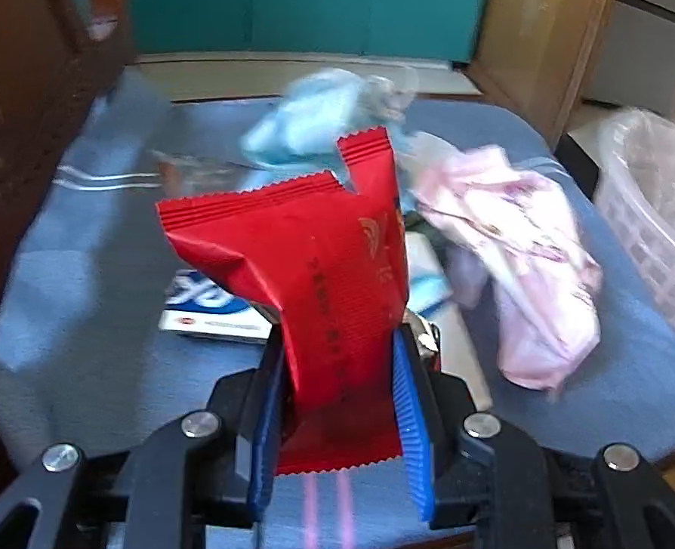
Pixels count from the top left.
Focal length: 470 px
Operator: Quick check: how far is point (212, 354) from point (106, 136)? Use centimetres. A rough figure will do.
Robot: Around 23 centimetres.
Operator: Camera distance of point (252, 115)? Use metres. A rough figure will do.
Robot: Around 0.40 metres.
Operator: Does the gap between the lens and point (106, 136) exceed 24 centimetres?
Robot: Yes.
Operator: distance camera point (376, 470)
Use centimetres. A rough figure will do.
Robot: Around 19 centimetres.
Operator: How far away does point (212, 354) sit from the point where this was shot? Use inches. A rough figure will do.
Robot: Around 9 inches.
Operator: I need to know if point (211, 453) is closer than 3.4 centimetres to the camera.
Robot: No.
